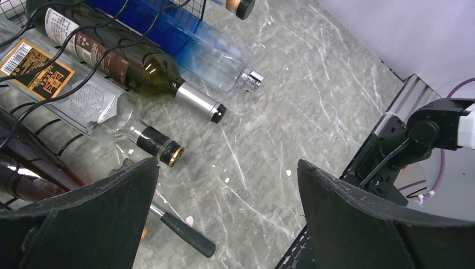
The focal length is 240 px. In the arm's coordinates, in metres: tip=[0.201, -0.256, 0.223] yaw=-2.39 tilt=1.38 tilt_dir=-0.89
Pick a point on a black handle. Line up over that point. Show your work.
Black handle: pixel (187, 232)
Where the gripper would land: (184, 215)
Error right in the picture ≈ 0.005 m
Error up in the picture ≈ -0.022 m
Picture right, in the arm's axes = (cos(yaw), sin(yaw)) = (cos(-2.39), sin(-2.39)) = (-0.731, -0.683)
Picture up, in the arm's axes = (-sin(yaw), cos(yaw)) = (0.683, -0.731)
Move = error right × picture right + error up × picture up = 0.005 × (-0.731, -0.683) + (-0.022) × (0.683, -0.731) = (-0.019, 0.013) m
Target = tip + move = (0.201, -0.256) + (-0.019, 0.013) = (0.182, -0.243) m
Distance to move = √((-0.019)² + 0.013²) = 0.023 m
Already lined up (within 0.02 m)? 0.023 ≥ 0.02, so no
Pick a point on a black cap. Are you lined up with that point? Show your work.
Black cap: pixel (241, 11)
Where the gripper would land: (184, 215)
Error right in the picture ≈ 0.022 m
Error up in the picture ≈ 0.202 m
Picture right, in the arm's axes = (cos(yaw), sin(yaw)) = (cos(-2.39), sin(-2.39)) = (-0.731, -0.683)
Picture up, in the arm's axes = (-sin(yaw), cos(yaw)) = (0.683, -0.731)
Move = error right × picture right + error up × picture up = 0.022 × (-0.731, -0.683) + 0.202 × (0.683, -0.731) = (0.122, -0.163) m
Target = tip + move = (0.201, -0.256) + (0.122, -0.163) = (0.323, -0.419) m
Distance to move = √(0.122² + (-0.163)²) = 0.204 m
Lined up (within 0.02 m)? 0.204 ≥ 0.02, so no
